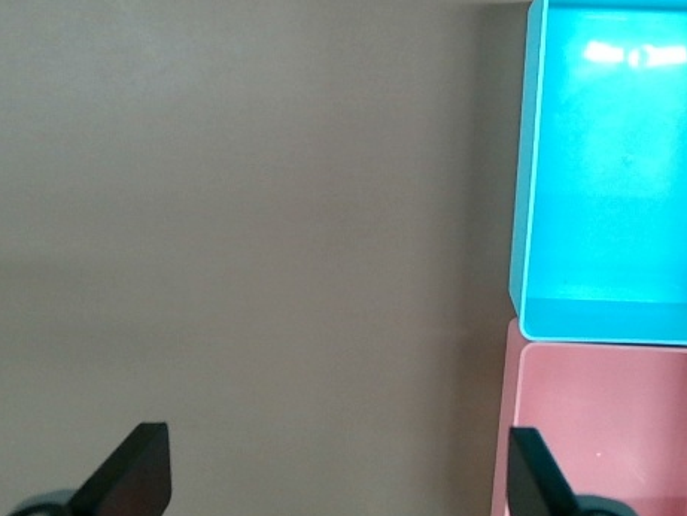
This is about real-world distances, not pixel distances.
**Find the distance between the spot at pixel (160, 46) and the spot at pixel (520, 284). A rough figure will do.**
42 cm

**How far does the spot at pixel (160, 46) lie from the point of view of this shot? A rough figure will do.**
58 cm

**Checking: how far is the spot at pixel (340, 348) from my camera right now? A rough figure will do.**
63 cm

